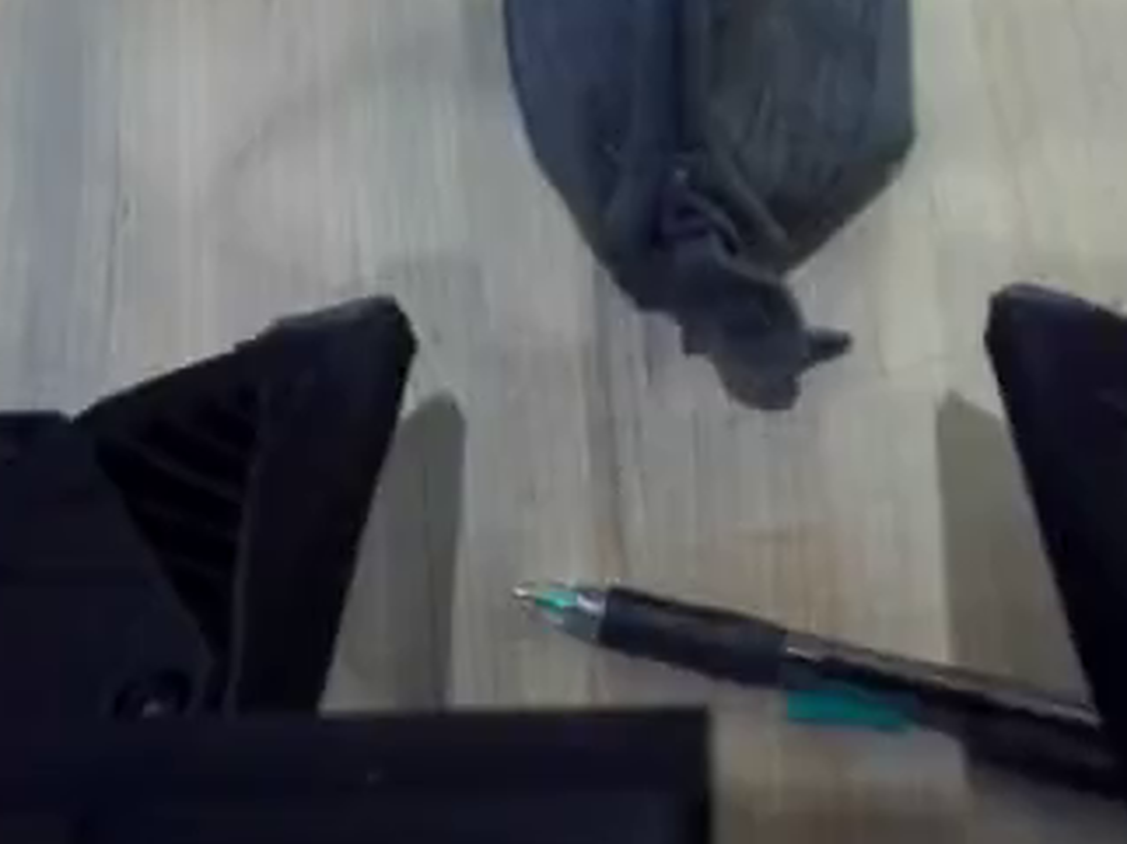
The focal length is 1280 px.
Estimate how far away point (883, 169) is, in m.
0.261
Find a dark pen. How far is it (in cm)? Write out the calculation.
Position in the image: (824, 670)
Opposite edges: (813, 724), (834, 643)
Apparent size = sqrt((834 - 813)**2 + (724 - 643)**2) = 84 px
Actual size ~ 1.6 cm
Distance from the camera = focal length * actual size / apparent size = 1280 * 1.6 / 84 = 24.4 cm
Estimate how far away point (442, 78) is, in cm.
27.4
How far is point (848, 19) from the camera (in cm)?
24.1
